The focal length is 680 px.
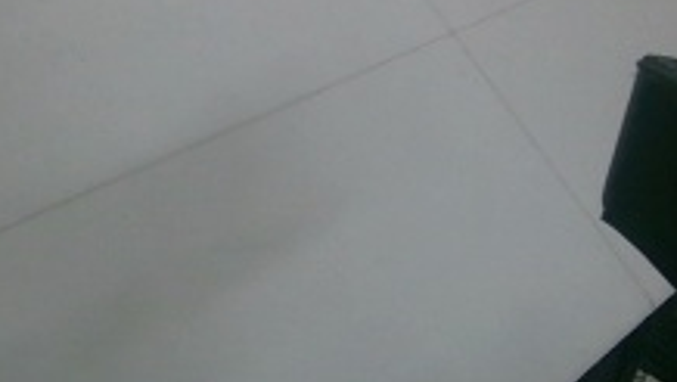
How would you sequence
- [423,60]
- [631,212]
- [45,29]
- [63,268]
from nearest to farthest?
[631,212] → [63,268] → [45,29] → [423,60]

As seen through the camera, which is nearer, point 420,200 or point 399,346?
point 399,346

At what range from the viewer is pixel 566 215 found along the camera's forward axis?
0.746ft

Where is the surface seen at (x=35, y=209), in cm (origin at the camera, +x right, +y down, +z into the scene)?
(-7.3, 0.5, 15.5)

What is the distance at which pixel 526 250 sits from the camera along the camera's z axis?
21.5cm

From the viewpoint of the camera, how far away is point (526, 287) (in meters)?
0.210

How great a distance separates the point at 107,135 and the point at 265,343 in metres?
0.067

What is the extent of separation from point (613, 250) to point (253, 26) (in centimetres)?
13.3

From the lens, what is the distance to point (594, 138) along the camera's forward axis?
0.247 m

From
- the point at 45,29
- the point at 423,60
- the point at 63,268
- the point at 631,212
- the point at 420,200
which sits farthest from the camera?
the point at 423,60

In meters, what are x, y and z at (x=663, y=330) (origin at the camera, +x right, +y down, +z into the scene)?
(0.095, 0.041, 0.223)

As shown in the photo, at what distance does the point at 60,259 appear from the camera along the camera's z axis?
154 mm

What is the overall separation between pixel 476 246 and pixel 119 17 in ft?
0.407

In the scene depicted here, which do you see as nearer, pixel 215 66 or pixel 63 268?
pixel 63 268

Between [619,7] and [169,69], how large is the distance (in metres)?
0.190

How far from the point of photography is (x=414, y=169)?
0.209m

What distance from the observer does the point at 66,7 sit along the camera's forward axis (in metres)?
0.179

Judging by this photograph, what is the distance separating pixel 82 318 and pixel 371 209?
0.280 feet

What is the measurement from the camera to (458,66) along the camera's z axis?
234 mm

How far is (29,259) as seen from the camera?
150 millimetres

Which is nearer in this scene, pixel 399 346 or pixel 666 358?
pixel 399 346

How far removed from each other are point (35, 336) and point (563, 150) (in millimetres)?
176

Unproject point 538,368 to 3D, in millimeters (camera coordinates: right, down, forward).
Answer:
(54, 48, 200)
